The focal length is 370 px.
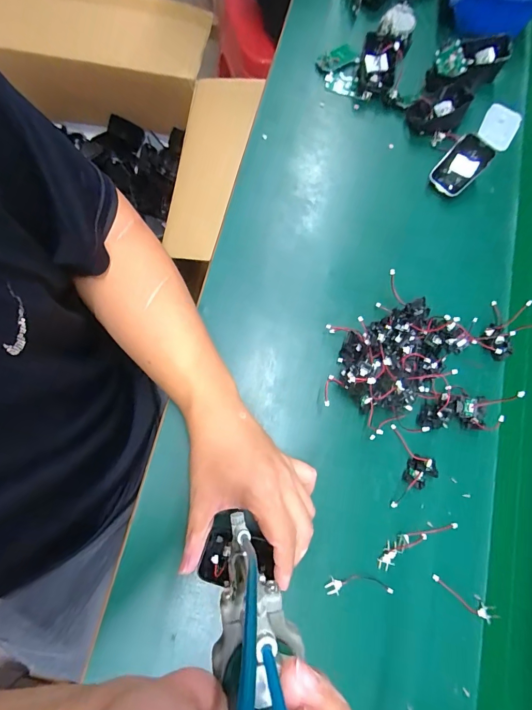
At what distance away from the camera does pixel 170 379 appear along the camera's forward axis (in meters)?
0.346

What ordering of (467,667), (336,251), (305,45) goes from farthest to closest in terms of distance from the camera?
(305,45), (336,251), (467,667)

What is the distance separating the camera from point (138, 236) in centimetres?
35.2

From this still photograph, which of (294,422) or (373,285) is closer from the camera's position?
(294,422)

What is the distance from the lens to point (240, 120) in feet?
2.140

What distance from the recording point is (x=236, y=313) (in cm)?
42.2

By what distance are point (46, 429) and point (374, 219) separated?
415mm

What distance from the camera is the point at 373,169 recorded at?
0.461 meters

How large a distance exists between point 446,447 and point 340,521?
134 mm

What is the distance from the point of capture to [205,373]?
0.349m

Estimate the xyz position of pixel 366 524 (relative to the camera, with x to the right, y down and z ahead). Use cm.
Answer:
(9.9, 16.7, 37.0)

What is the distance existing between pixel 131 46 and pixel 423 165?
0.594 metres

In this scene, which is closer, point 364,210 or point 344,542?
point 344,542

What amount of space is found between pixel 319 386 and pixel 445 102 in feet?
1.305

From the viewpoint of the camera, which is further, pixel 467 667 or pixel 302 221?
pixel 302 221

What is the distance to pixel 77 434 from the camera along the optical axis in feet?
1.107

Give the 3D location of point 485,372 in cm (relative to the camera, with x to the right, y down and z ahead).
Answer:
(24.2, 1.9, 41.1)

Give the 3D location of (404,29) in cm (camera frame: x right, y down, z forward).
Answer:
(18.1, -42.4, 48.1)

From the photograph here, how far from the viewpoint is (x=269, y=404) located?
0.395 meters

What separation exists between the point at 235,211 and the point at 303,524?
34.9 cm

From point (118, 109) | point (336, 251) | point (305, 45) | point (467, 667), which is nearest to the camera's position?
point (467, 667)

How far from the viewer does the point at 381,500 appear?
37.4cm

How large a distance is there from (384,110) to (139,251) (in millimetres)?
380
